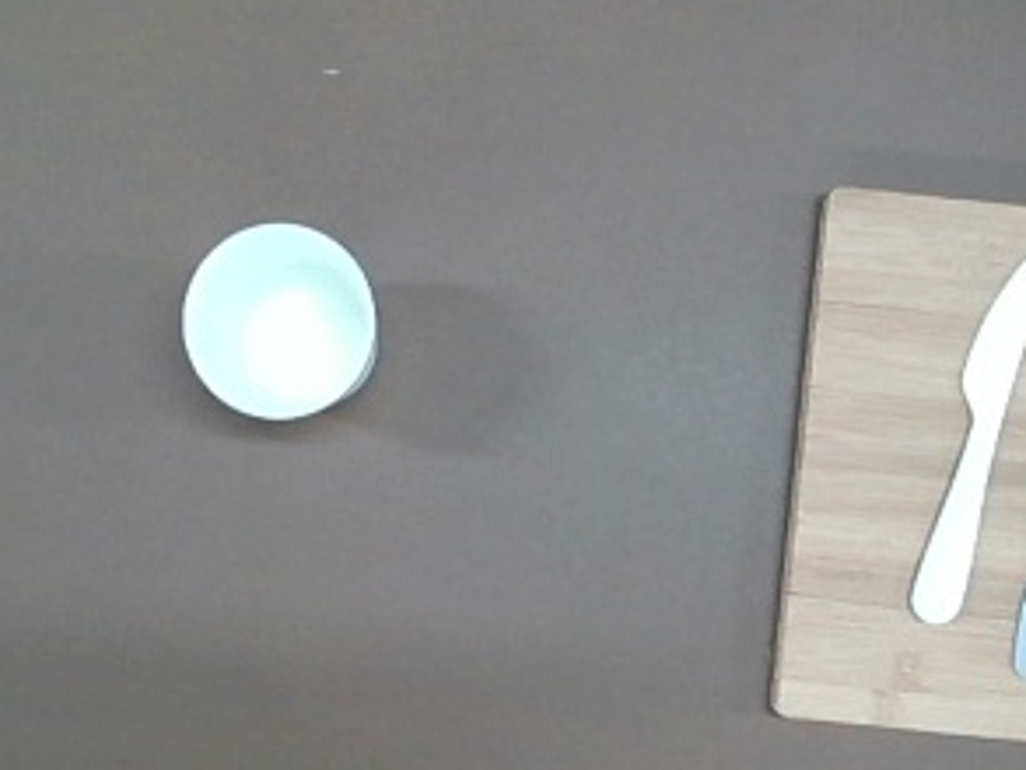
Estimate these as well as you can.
**Question:** How wide is the white cup seen at 281,323 from the gripper's point of view? Roughly is fine.
**Answer:** The white cup seen at 281,323: about 77 millimeters.

